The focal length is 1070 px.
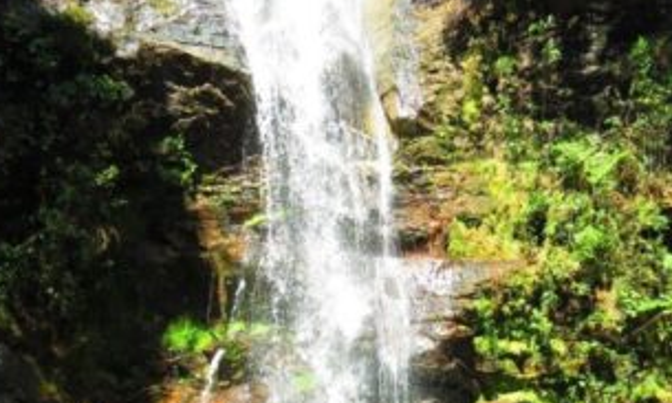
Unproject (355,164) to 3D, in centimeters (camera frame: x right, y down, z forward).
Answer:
(29, -55, 1585)

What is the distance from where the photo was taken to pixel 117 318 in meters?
14.4

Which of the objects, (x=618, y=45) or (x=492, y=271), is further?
(x=618, y=45)

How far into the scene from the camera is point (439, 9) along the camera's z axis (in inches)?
693

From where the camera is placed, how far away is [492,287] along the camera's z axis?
13.2m

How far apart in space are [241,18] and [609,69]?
589 cm

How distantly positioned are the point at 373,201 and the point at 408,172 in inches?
28.7

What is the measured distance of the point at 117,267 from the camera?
579 inches

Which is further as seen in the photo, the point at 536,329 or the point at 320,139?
the point at 320,139

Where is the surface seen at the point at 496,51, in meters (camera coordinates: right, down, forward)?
(2.51, -2.33, 16.81)

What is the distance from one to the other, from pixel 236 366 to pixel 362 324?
1.69 metres

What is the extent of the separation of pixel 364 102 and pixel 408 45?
1285 millimetres

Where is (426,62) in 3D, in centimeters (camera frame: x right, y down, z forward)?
(143, -219, 1706)

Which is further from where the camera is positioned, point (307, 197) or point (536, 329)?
point (307, 197)

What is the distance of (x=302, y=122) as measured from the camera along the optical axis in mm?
16201

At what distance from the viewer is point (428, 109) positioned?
16.5 meters

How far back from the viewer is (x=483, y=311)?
13.1m

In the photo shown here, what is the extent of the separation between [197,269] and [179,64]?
10.1 feet

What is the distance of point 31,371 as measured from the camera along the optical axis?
12770 millimetres

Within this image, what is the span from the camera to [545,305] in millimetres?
13236

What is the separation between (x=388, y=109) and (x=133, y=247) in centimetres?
453
